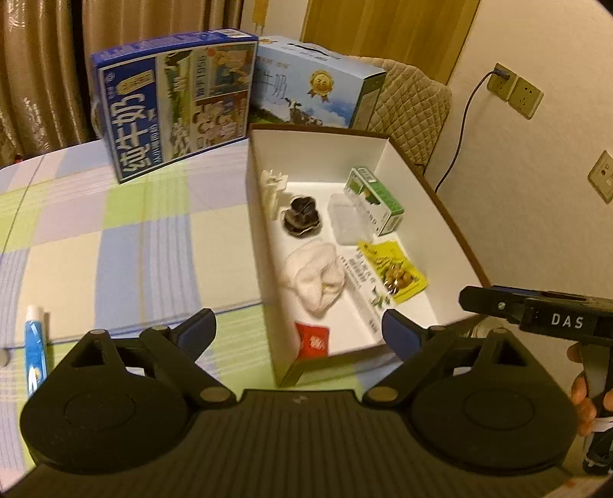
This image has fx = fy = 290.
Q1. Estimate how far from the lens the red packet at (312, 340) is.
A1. 12 inches

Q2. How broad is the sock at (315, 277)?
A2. 3 inches

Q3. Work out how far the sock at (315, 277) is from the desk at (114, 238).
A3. 12 inches

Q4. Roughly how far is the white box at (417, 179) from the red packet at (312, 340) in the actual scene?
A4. 11 inches

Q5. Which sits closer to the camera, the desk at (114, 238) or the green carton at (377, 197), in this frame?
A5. The desk

